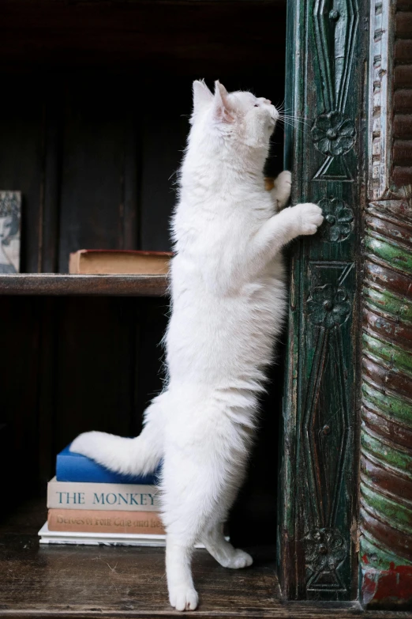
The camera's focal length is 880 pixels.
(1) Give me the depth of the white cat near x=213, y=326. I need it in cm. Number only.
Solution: 98
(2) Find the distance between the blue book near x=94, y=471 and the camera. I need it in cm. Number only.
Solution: 109
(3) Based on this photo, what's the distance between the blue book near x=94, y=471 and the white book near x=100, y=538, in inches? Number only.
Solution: 3
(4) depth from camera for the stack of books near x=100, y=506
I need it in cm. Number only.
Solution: 109
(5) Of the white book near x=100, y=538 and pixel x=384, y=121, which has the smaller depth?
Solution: pixel x=384, y=121
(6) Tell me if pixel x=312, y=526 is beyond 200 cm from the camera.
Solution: no
